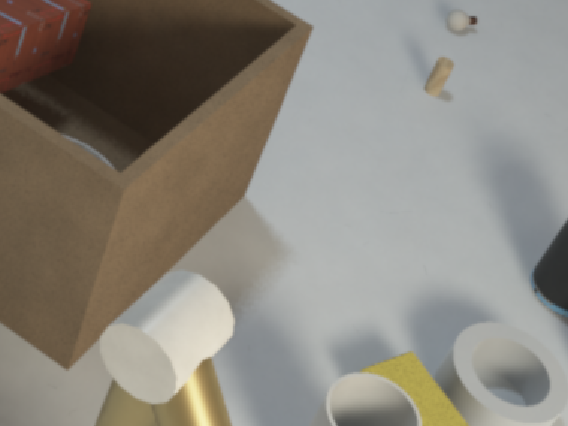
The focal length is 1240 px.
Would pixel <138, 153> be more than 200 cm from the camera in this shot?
no
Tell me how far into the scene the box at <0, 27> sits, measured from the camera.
105.2 cm
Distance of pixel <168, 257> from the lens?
112.4 cm
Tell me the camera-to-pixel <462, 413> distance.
111.5 cm
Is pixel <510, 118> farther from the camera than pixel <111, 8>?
yes
